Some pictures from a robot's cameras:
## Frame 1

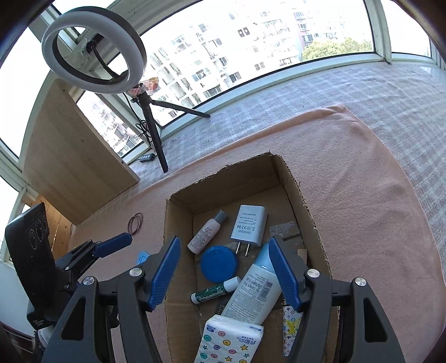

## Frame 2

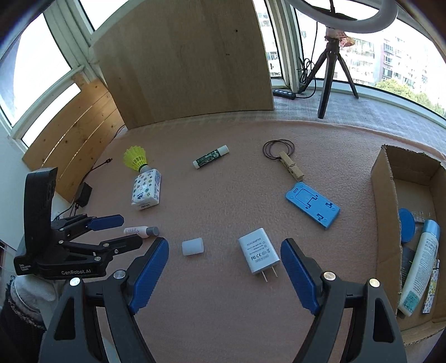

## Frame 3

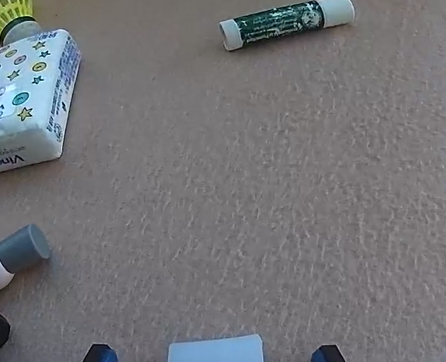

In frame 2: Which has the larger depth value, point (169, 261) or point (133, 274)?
point (169, 261)
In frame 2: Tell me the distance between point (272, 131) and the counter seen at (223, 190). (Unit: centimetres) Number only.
16.1
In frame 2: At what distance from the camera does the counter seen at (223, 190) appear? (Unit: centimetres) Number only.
27.7
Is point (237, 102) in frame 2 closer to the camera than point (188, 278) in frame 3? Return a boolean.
false
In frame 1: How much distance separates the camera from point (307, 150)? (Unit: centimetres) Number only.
24.7
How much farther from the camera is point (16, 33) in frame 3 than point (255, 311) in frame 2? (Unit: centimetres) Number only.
4.4
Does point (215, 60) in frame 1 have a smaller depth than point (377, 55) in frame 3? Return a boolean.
false
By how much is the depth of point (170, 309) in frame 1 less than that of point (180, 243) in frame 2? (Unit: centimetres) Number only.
8.8
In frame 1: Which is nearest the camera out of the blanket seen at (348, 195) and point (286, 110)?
blanket seen at (348, 195)
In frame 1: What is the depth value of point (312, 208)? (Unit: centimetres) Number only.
20.3
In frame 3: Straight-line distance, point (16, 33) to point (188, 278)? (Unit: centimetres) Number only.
18.1
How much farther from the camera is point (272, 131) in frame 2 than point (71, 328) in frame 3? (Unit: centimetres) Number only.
18.8
